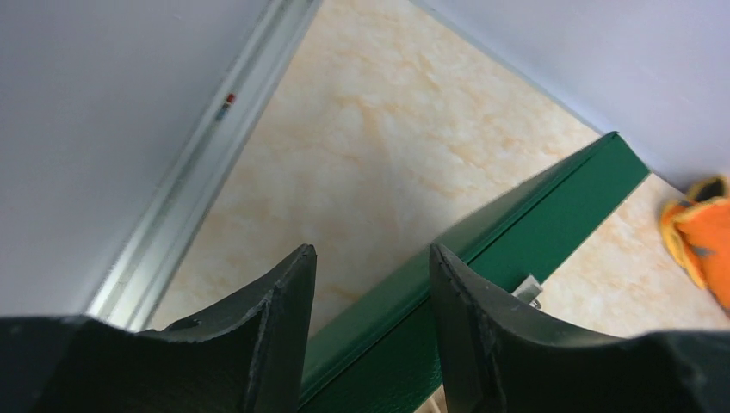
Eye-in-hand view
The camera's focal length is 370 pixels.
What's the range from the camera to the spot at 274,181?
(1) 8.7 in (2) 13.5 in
(2)
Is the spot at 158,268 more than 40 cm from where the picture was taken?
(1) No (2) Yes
(1)
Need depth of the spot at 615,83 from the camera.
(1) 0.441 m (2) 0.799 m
(1)
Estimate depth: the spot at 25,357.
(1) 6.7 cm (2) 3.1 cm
(2)
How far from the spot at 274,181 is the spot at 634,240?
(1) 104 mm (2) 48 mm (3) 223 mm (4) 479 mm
(4)
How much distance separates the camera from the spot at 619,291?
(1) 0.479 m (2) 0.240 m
(1)
